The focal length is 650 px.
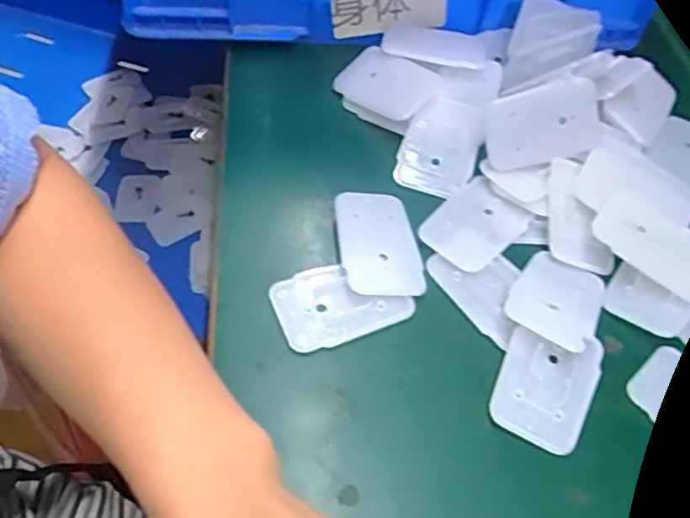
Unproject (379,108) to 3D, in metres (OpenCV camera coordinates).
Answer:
(0.023, -0.098, 0.419)

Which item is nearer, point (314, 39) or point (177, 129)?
point (314, 39)

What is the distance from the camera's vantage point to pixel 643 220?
36.5cm

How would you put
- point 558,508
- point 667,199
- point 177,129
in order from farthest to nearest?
point 177,129
point 667,199
point 558,508

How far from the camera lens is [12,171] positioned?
0.262 meters

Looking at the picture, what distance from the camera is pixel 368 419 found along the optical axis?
307 mm

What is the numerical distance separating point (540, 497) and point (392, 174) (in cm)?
20.1

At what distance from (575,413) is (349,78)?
252 mm

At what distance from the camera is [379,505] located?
288 millimetres

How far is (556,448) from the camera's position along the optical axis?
0.980ft

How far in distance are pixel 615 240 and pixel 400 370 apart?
0.144 meters

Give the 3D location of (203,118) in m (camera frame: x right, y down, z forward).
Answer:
(-0.175, -0.174, 0.799)

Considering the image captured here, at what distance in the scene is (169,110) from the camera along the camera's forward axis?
80.5 cm

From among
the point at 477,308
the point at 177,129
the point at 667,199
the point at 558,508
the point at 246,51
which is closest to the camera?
the point at 558,508

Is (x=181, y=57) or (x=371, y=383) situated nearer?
(x=371, y=383)

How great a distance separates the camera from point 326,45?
1.539 feet

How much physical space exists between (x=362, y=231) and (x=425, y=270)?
1.61 inches

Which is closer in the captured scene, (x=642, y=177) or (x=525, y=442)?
(x=525, y=442)

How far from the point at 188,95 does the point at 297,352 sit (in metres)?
0.615

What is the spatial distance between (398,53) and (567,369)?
0.236 m

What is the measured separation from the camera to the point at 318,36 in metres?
0.472

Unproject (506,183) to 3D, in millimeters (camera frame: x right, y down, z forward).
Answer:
(97, -45, 390)

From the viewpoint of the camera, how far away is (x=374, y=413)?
12.15 inches
